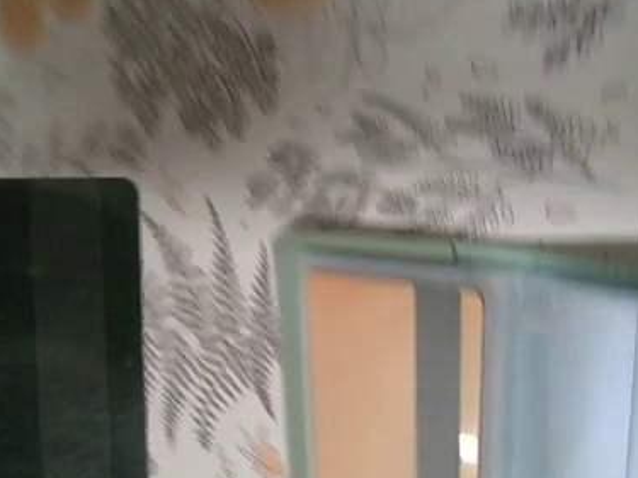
Input: does the camera sit more than 50 mm from pixel column 29, row 369
(yes/no)
Output: Yes.
Input: Pick the farther one: pixel column 193, row 307 or pixel column 524, row 415.
Output: pixel column 193, row 307
Input: i need the depth for pixel column 281, row 421
[millimetres]
Output: 223
